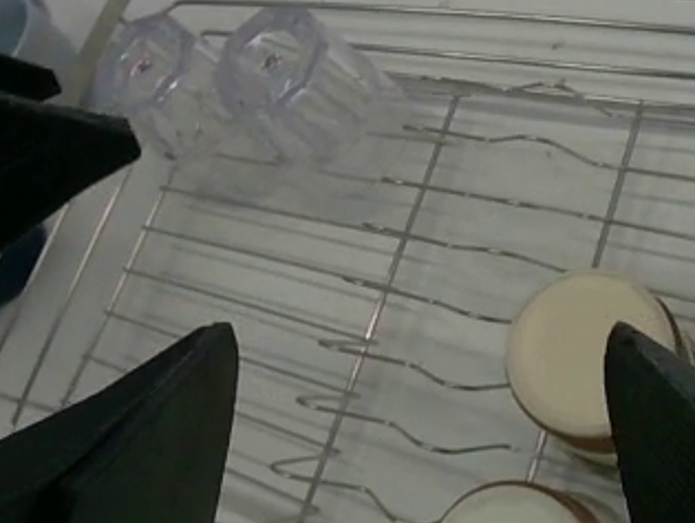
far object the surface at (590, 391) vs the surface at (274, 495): surface at (274, 495)
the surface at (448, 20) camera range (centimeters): 55.1
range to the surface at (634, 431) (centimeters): 12.7
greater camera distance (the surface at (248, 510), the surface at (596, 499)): surface at (248, 510)
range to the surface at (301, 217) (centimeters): 54.9
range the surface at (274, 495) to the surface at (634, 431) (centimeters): 38.6
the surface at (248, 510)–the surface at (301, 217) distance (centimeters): 17.7
